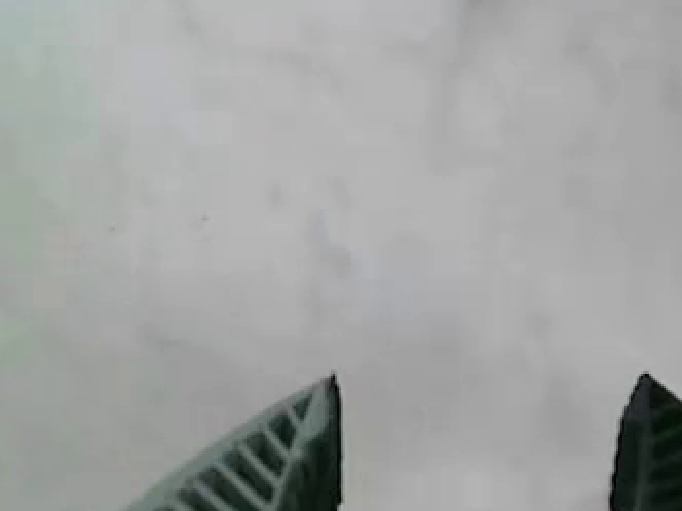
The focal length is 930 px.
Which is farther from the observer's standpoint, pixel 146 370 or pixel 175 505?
pixel 146 370

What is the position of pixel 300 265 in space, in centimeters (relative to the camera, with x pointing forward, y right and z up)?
(16.9, -0.7, -0.2)

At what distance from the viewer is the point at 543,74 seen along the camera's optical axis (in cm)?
16.3

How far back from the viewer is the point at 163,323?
17.4cm

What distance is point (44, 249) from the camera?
182 mm

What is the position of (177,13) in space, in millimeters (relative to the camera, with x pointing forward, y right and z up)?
(182, -31, 47)

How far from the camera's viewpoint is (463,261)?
162 millimetres

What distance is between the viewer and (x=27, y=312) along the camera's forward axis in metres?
0.181

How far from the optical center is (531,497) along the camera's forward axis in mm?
154

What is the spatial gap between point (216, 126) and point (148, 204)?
0.020m

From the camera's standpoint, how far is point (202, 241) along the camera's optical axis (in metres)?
0.174

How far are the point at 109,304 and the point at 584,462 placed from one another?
0.091 m

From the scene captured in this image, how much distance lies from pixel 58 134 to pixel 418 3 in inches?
2.91

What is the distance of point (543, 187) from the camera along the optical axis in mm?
160

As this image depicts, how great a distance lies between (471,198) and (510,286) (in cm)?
1.7

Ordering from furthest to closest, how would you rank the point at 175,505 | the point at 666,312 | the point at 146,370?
the point at 146,370
the point at 666,312
the point at 175,505

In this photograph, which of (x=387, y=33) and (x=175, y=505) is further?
(x=387, y=33)

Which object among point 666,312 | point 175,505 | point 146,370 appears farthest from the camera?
point 146,370

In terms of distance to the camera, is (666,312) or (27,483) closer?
(666,312)

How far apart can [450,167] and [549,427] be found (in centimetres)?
4.9

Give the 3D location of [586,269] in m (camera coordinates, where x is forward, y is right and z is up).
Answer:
(0.157, 0.042, -0.002)

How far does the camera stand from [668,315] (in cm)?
15.2
